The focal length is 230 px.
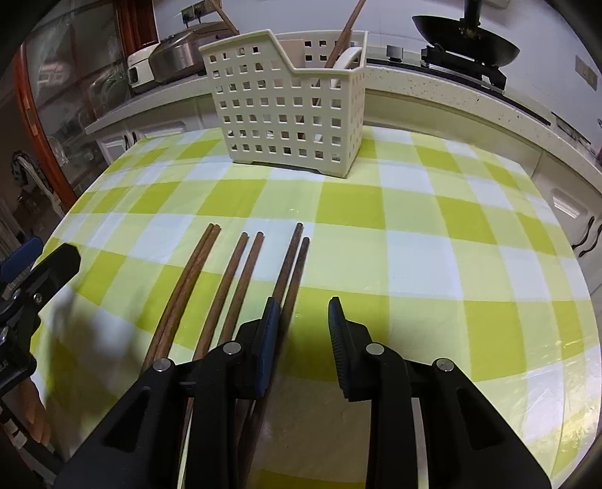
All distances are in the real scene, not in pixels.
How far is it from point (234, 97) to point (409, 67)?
1.075ft

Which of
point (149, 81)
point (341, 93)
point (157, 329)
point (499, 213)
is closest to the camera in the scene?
point (157, 329)

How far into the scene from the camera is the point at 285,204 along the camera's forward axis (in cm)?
20.2

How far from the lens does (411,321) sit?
0.127 meters

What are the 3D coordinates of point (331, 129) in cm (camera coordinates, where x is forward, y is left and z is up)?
(18.3, -2.5, 10.4)

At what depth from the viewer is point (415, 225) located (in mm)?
176

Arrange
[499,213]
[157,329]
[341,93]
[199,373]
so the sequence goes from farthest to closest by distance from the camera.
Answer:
[499,213], [341,93], [157,329], [199,373]

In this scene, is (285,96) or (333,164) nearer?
(285,96)

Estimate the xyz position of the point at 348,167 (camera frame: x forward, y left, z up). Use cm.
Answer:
(21.5, -4.5, 8.0)

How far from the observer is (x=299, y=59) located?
0.602 ft

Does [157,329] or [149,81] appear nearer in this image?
[157,329]

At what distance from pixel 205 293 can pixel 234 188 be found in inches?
4.71

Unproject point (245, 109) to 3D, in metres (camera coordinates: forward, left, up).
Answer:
(0.195, 0.057, 0.138)

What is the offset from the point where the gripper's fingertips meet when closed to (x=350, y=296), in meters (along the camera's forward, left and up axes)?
(0.012, -0.028, 0.007)

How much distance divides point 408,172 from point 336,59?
14.4 cm

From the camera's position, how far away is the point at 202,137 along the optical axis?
1.116 feet

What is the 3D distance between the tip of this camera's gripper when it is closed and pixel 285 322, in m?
0.014

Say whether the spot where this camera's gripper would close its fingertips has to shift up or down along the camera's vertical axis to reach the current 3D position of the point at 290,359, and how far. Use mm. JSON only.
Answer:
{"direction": "down", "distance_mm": 25}

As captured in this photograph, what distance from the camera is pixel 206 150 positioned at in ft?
0.976

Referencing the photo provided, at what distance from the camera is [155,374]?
2.28 inches

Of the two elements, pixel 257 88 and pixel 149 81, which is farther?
pixel 149 81

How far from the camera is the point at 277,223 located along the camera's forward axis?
7.38 inches

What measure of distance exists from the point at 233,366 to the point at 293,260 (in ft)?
0.322

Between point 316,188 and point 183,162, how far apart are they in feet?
0.684

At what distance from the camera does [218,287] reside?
151mm

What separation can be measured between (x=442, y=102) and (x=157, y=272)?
0.418 metres

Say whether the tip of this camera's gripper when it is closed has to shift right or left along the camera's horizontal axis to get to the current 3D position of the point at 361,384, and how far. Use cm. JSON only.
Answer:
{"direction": "right", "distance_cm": 1.8}
